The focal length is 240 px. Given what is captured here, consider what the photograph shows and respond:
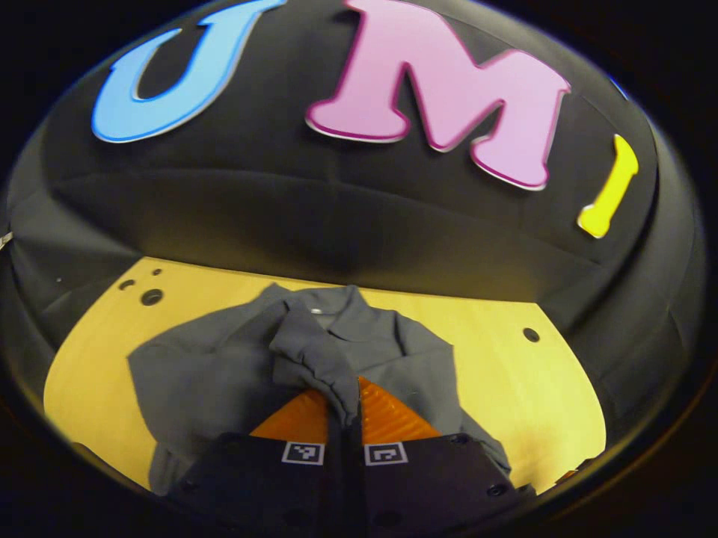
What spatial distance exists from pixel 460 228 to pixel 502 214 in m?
0.082

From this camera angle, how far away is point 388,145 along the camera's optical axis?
261 mm

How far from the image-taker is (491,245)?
389 mm

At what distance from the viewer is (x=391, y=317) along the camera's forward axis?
0.444m

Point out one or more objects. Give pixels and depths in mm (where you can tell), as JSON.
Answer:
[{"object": "black cloth wall", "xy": [332, 217], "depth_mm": 347}, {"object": "gathered sleeve cuff", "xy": [338, 388]}, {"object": "grey collared fabric garment", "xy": [227, 366]}, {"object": "pale yellow wooden table", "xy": [541, 396]}]

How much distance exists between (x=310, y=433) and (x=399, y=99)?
13.44 inches

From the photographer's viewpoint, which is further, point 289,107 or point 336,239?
point 336,239

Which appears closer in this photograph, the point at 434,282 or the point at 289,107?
the point at 289,107

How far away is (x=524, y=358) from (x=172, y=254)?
80.1cm

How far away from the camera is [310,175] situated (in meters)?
0.292

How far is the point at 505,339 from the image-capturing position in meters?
0.427

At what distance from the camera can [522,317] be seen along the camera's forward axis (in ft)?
1.644

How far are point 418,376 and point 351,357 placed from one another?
0.107m

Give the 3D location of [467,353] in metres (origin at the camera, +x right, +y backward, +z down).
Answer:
(0.204, -0.389, 0.176)

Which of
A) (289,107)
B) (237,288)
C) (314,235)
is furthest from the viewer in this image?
(237,288)

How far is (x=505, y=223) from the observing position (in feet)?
1.147

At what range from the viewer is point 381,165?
28.3 centimetres

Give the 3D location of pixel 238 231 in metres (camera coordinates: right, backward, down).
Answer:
(-0.201, -0.362, -0.074)
